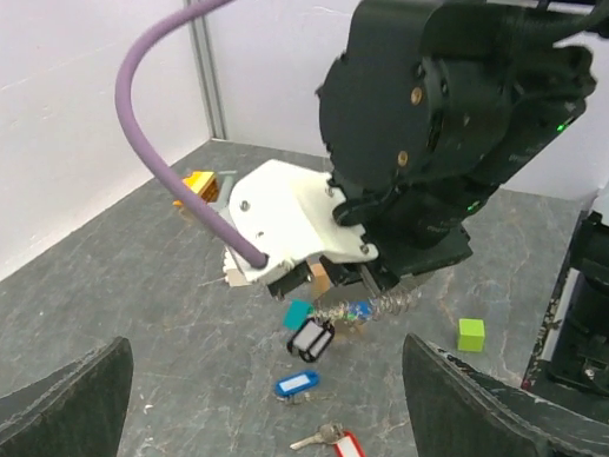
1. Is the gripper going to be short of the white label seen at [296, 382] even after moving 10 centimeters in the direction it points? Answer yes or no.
Yes.
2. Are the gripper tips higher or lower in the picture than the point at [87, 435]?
The gripper tips are higher in the picture.
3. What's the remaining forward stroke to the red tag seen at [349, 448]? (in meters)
Approx. 0.103 meters.
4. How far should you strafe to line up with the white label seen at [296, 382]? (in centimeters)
2.9 centimeters to the right, approximately.
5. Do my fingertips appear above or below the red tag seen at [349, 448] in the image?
The fingertips appear above the red tag seen at [349, 448] in the image.
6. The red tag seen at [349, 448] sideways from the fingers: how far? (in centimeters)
Looks like 7.5 centimeters to the right.
